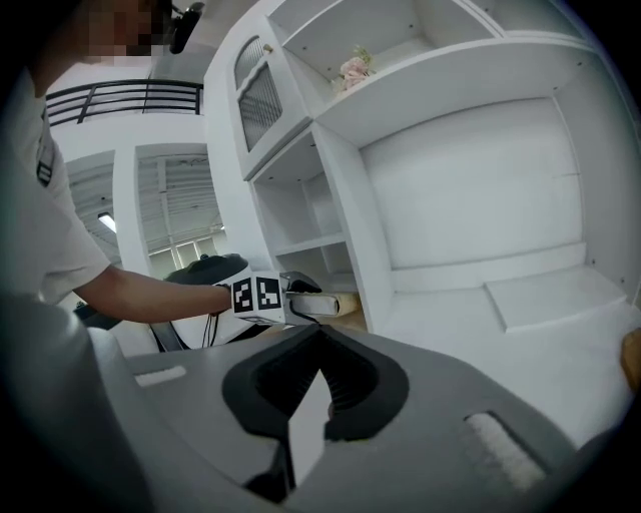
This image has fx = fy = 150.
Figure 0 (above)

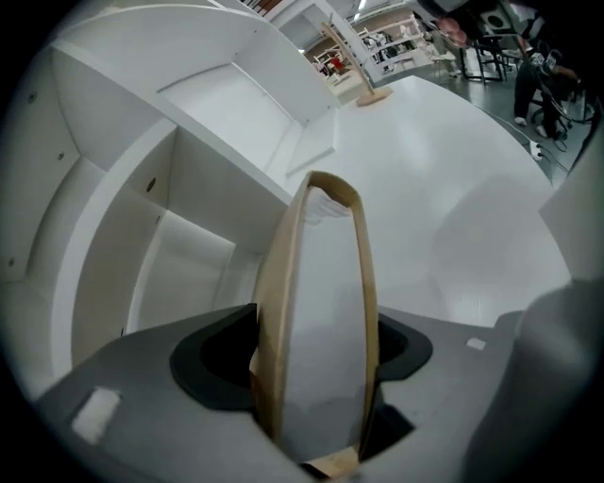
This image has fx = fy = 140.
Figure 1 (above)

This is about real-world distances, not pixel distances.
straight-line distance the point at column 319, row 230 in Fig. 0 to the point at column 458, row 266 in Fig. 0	498 millimeters.
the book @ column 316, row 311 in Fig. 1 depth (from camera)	71 millimeters.
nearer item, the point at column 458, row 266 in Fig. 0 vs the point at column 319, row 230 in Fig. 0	The point at column 458, row 266 in Fig. 0.
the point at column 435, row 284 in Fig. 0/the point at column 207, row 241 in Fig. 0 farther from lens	The point at column 207, row 241 in Fig. 0.
